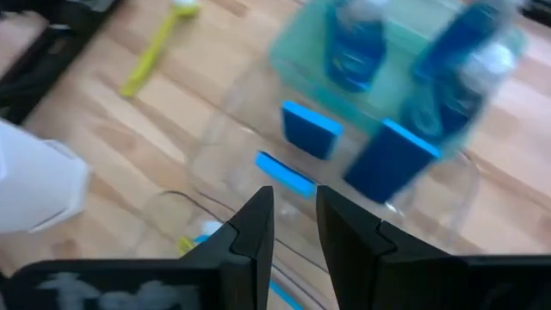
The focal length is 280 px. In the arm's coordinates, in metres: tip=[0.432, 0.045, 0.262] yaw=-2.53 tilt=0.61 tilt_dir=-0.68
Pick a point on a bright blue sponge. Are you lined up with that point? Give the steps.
Bright blue sponge: at (312, 132)
Spot straight below the gripper: (320, 212)
Gap right in the image: about -0.004 m
Gap up in the image: about 0.086 m
Image right, in the arm's axes = (cos(yaw), sin(yaw)) = (cos(-2.53), sin(-2.53)) = (-0.819, -0.574)
Image up, in the arm's axes = (-sin(yaw), cos(yaw)) = (0.574, -0.819)
Move = gap right * image right + gap up * image up = -0.004 * (-0.819, -0.574) + 0.086 * (0.574, -0.819) = (0.053, -0.068) m
New position = tip + move = (0.432, 0.045) + (0.053, -0.068) = (0.485, -0.023) m
Distance to move = sqrt(0.053^2 + (-0.068)^2) = 0.086 m
Lined up (within 0.02 m)? 0.086 >= 0.02, so no
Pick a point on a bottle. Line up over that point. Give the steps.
Bottle: at (355, 42)
Spot straight below the gripper: (320, 212)
Gap right in the image: about 0.046 m
Gap up in the image: about 0.180 m
Image right, in the arm's axes = (cos(yaw), sin(yaw)) = (cos(-2.53), sin(-2.53)) = (-0.819, -0.574)
Image up, in the arm's axes = (-sin(yaw), cos(yaw)) = (0.574, -0.819)
Move = gap right * image right + gap up * image up = 0.046 * (-0.819, -0.574) + 0.180 * (0.574, -0.819) = (0.066, -0.174) m
New position = tip + move = (0.432, 0.045) + (0.066, -0.174) = (0.498, -0.129) m
Distance to move = sqrt(0.066^2 + (-0.174)^2) = 0.186 m
Already lined up (within 0.02 m)? 0.186 >= 0.02, so no
